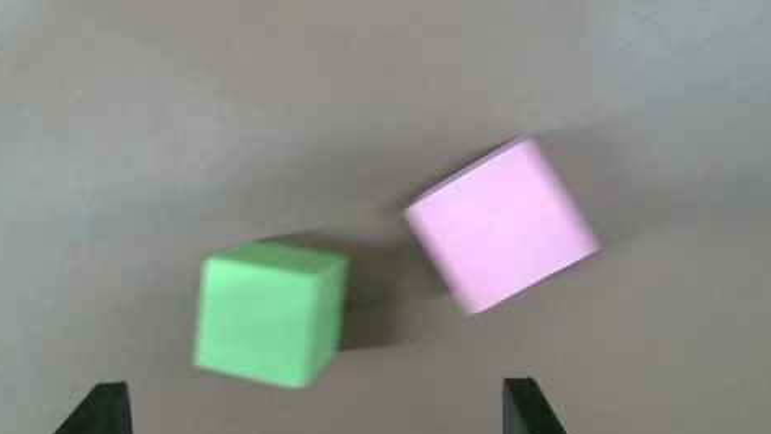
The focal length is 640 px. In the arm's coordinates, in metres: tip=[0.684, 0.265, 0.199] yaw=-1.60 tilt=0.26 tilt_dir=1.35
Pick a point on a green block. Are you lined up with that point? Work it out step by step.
Green block: at (272, 311)
Where the gripper would land: (429, 240)
Error right in the image ≈ -0.071 m
Error up in the image ≈ -0.028 m
Image right, in the arm's axes = (cos(yaw), sin(yaw)) = (cos(-1.60), sin(-1.60)) = (-0.029, -1.000)
Image up, in the arm's axes = (-sin(yaw), cos(yaw)) = (1.000, -0.029)
Move = error right × image right + error up × image up = -0.071 × (-0.029, -1.000) + (-0.028) × (1.000, -0.029) = (-0.026, 0.072) m
Goal = tip + move = (0.684, 0.265) + (-0.026, 0.072) = (0.658, 0.337) m
Distance to move = √((-0.026)² + 0.072²) = 0.077 m
Lined up (within 0.02 m)? 0.077 ≥ 0.02, so no
